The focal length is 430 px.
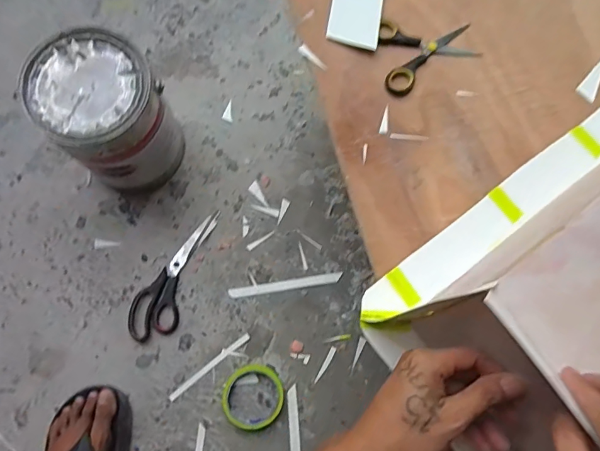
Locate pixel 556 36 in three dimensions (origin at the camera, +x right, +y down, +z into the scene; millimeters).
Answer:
(317, -234, 542)

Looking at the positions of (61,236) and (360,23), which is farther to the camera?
(61,236)

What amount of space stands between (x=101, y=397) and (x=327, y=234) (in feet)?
1.40

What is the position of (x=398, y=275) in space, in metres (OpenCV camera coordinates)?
(0.105, 0.054, 0.461)

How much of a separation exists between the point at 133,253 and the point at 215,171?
19.1cm

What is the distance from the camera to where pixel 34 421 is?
62.8cm

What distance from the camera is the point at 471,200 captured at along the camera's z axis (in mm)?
484

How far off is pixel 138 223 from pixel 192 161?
0.456ft

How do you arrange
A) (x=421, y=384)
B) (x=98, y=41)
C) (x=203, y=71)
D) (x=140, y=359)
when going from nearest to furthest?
(x=421, y=384)
(x=98, y=41)
(x=140, y=359)
(x=203, y=71)

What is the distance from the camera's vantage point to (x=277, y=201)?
726 mm

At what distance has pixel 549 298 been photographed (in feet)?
1.09

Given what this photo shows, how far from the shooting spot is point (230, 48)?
0.78 m

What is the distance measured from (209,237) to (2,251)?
0.34 meters

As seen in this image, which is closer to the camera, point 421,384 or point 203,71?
point 421,384

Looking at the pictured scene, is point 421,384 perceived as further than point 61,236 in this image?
No

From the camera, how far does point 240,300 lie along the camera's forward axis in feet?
2.24

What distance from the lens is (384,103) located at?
506 millimetres

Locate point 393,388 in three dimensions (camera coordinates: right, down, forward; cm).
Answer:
(7.3, 12.8, 33.4)

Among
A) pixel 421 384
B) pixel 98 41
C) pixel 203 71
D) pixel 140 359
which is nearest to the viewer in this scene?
pixel 421 384

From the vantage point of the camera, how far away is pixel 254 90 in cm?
76.3

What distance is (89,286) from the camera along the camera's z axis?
68.0cm

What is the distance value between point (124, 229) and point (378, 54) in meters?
0.48

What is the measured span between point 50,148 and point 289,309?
49.5 cm
